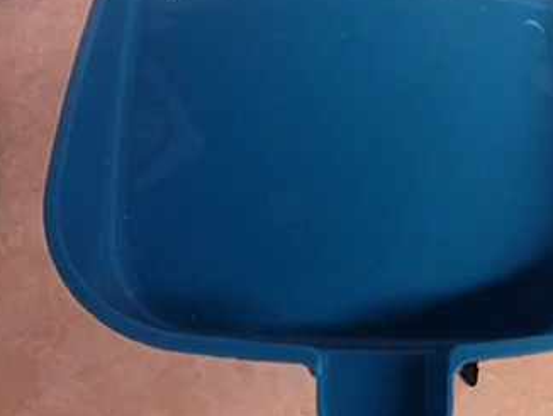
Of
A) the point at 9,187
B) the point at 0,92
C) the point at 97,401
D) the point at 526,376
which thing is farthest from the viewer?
the point at 0,92

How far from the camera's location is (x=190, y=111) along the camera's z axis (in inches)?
4.94

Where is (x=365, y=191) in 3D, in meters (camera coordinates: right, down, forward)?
(0.018, -0.003, 0.119)

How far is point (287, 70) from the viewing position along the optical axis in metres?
0.129

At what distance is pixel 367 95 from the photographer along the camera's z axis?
0.416ft

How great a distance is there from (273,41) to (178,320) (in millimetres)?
64

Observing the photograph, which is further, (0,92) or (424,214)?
(0,92)

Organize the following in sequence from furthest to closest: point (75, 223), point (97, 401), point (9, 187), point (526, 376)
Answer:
point (9, 187)
point (526, 376)
point (97, 401)
point (75, 223)

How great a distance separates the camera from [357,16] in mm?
134

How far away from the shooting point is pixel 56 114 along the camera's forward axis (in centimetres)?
46.7

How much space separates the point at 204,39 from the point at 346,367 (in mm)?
82

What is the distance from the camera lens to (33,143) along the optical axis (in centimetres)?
44.9

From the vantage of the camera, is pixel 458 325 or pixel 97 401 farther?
pixel 97 401

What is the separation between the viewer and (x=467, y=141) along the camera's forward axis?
12.3 cm

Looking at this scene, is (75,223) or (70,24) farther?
(70,24)

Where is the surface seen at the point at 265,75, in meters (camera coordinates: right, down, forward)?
(-0.003, -0.029, 0.128)

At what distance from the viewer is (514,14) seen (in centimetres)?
13.5

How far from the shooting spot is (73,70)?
10.9cm

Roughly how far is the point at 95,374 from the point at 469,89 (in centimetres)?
31.0

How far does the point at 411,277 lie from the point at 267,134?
41 mm

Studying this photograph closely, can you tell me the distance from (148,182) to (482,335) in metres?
0.072

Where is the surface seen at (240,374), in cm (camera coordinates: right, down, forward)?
(-2.5, 10.4, 37.0)

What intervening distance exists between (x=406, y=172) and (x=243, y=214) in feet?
0.112
